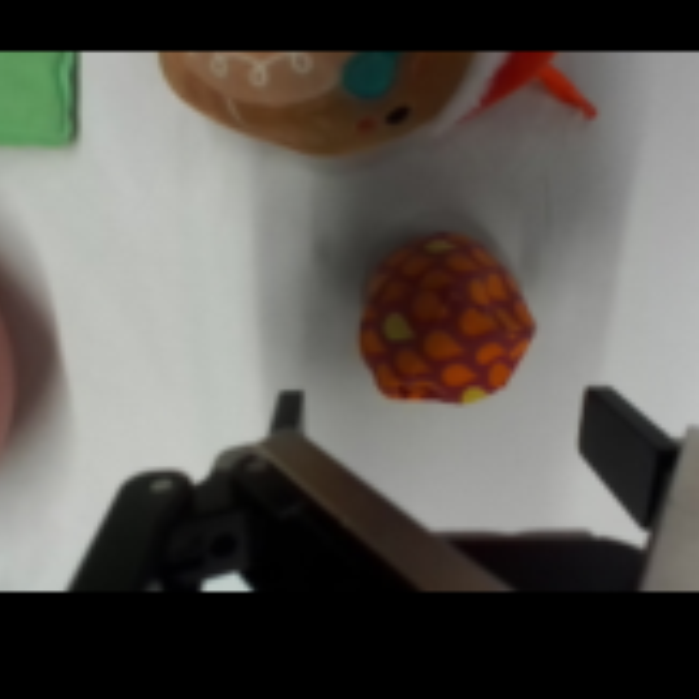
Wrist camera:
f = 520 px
**Question:** Does the white table located at (182, 272) or the brown speckled toy located at (310, 96) sit farther from the camera?
**Answer:** My answer is the white table.

**Question:** What is the depth value of the red ball located at (448, 319)?
**Answer:** About 17.9 cm from the camera.

**Question:** Calculate the distance from the white table located at (182, 272) to the red ball located at (448, 319).
**Answer:** That's roughly 12.2 cm.

**Question:** Between the brown speckled toy located at (310, 96) and point (435, 298), what's the distance?
**Answer:** About 7.7 cm.

**Question:** Distance of point (435, 298) from the lens?
**Answer:** Close to 18.1 cm.

